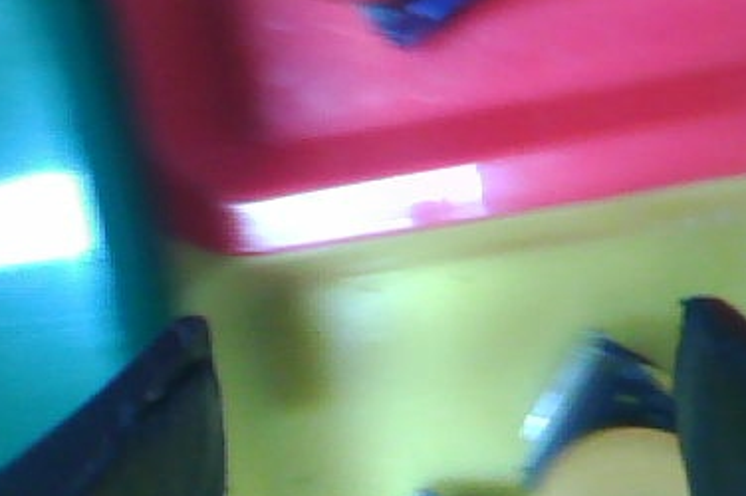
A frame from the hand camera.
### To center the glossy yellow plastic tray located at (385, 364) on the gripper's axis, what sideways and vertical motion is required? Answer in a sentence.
To line the gripper up with the glossy yellow plastic tray located at (385, 364) in its own frame, it should move 1.7 cm to the left and 7.1 cm down.

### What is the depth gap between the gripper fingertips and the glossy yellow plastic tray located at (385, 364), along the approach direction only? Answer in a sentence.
The axial distance from the jaws to the glossy yellow plastic tray located at (385, 364) is 10.8 cm.

